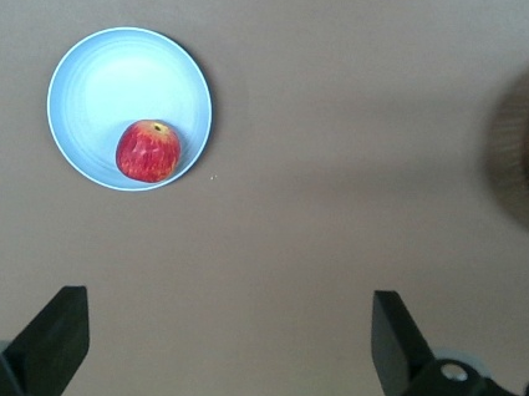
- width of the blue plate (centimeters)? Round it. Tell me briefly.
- Edge to edge, the blue plate spans 20 centimetres.
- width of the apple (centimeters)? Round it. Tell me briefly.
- Edge to edge, the apple spans 7 centimetres.
